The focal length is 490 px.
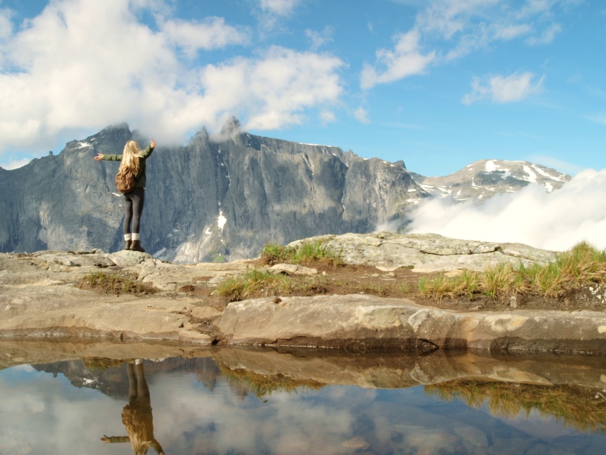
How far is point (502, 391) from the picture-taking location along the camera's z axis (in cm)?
645

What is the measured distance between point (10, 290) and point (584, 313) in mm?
12623

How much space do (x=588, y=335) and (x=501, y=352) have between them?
1.52m

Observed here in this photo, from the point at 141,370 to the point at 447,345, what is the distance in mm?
5316

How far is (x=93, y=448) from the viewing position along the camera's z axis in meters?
4.44

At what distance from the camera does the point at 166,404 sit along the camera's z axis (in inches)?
225

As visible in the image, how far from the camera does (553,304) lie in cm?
1031

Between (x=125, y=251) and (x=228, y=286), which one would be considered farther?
(x=125, y=251)

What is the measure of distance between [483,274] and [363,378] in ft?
17.2

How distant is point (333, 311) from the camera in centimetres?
957

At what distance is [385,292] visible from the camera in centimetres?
1154

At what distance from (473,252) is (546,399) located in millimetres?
10513

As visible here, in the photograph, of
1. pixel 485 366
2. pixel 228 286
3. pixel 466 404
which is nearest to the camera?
pixel 466 404

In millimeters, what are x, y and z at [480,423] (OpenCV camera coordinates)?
(1862, 2056, 5296)

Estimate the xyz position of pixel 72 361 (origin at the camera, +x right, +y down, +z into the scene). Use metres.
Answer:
(-3.78, 2.20, 7.96)

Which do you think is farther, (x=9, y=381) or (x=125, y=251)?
(x=125, y=251)

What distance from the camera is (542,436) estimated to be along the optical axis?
4988 mm

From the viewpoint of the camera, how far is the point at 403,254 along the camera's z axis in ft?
52.4

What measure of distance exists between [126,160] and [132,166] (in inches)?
12.4

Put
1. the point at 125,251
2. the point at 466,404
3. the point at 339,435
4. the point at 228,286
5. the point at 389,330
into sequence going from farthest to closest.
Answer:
the point at 125,251
the point at 228,286
the point at 389,330
the point at 466,404
the point at 339,435

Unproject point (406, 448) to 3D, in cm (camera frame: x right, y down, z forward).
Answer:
(95, 204, 461)

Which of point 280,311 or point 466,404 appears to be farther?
point 280,311

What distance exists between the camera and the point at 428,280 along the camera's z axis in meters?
12.1
